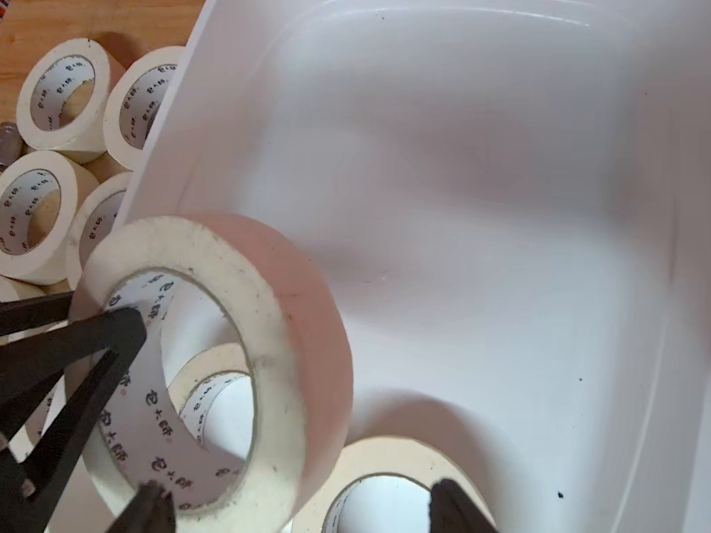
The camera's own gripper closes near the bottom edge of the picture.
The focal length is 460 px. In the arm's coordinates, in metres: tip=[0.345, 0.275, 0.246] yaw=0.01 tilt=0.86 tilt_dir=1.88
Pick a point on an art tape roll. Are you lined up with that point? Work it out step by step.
Art tape roll: at (217, 251)
Where the gripper would land if lowered straight down: (405, 454)
Offset right in the picture ≈ -0.042 m
Offset up in the picture ≈ 0.068 m
Picture right, in the arm's axes = (cos(yaw), sin(yaw)) = (cos(0.01), sin(0.01)) = (1.000, 0.010)
Picture up, in the arm's axes = (-sin(yaw), cos(yaw)) = (-0.010, 1.000)
Move = offset right · picture right + offset up · picture up = -0.042 · (1.000, 0.010) + 0.068 · (-0.010, 1.000) = (-0.043, 0.068) m
New position = tip + move = (0.345, 0.275) + (-0.043, 0.068) = (0.302, 0.343) m
Length of the move = √((-0.043)² + 0.068²) = 0.080 m
Lined up (within 0.02 m)? 0.080 ≥ 0.02, so no
